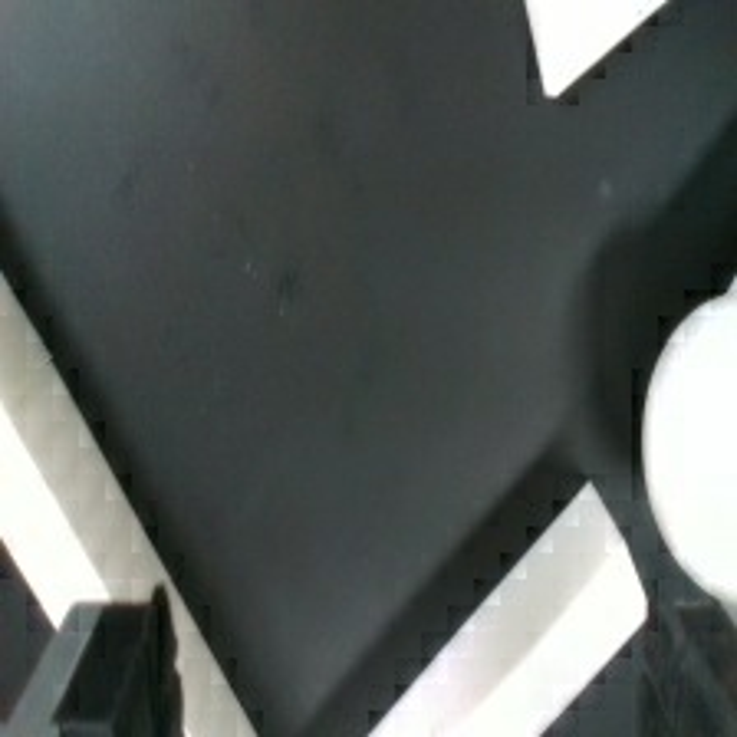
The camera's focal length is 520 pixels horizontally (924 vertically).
(1) Order point (172, 498) and point (70, 37) by distance to the camera: which is closest?
Solution: point (70, 37)
(2) Camera distance of point (356, 422)?
Solution: 8.2 inches
(3) Distance of point (610, 347) relative to point (422, 314)?
Solution: 2.9 inches
(4) Say the depth of point (340, 281).
Solution: 7.8 inches
(5) camera to point (610, 347) distance pls
Solution: 8.1 inches
(6) Estimate, in the real 3D scene, the distance from point (27, 116) to point (340, 281).
Solution: 4.5 inches
(7) What's the camera's distance to point (27, 116)?
Solution: 7.2 inches
